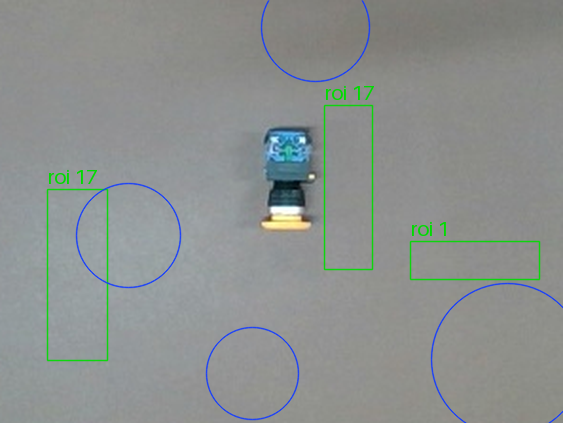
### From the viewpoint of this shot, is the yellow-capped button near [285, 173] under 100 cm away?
yes

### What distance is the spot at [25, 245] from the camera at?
around 59.0 cm

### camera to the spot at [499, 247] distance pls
around 60.9 cm

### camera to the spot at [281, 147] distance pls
around 57.0 cm

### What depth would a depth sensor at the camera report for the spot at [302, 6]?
around 59.1 cm

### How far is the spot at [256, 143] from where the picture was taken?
around 59.5 cm

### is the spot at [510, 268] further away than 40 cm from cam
yes

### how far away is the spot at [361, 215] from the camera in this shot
around 60.2 cm

